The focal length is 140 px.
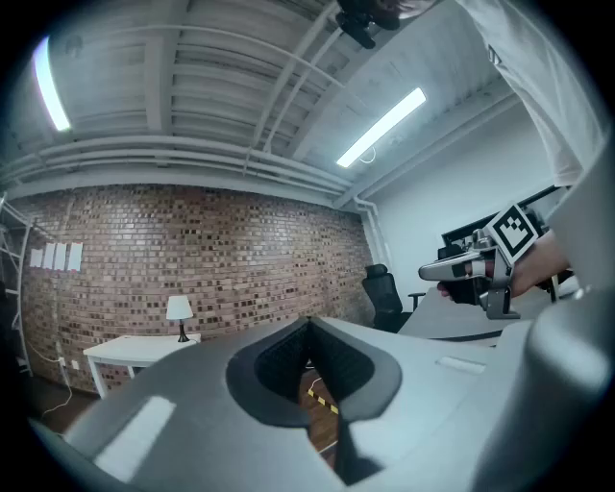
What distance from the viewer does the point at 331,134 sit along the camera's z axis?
69.47 inches

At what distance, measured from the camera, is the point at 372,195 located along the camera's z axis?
2759 mm

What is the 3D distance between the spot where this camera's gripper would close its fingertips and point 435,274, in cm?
19.5

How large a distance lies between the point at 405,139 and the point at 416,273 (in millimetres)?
2138

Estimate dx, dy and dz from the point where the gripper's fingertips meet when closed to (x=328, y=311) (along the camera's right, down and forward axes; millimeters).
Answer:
(278, 894, 1769)

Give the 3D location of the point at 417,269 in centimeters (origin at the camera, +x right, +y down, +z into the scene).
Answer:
(184.7, 43.8, 206.7)

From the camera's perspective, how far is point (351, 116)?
1510mm

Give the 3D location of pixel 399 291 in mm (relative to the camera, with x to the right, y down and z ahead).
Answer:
(1662, 874, 2293)

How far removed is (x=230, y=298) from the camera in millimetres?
1308

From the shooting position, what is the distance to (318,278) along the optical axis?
198.2cm

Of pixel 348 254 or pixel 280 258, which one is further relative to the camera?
pixel 348 254

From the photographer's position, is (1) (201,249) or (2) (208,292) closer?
(2) (208,292)

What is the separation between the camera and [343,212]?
281.7 cm

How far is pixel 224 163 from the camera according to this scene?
1.521m

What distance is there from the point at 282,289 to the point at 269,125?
205.2 centimetres

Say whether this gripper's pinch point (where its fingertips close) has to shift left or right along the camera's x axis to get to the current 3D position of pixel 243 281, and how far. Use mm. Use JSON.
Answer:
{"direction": "left", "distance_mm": 688}

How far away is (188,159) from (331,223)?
2265 mm

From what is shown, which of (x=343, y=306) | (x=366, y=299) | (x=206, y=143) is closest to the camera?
(x=206, y=143)

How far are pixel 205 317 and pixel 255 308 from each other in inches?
20.00

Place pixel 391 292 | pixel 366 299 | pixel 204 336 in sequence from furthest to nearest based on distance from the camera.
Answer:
1. pixel 366 299
2. pixel 391 292
3. pixel 204 336

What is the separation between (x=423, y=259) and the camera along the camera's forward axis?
1.996 meters

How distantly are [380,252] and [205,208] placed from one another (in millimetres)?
2792

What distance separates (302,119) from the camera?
149.8 centimetres

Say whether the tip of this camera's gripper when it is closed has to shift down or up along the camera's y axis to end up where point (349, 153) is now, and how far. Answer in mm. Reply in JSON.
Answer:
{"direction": "up", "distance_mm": 1099}

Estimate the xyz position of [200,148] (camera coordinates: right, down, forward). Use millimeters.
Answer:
(-1363, -1213, 1389)

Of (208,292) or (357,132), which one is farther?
(357,132)

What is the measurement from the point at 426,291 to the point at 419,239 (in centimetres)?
87.3
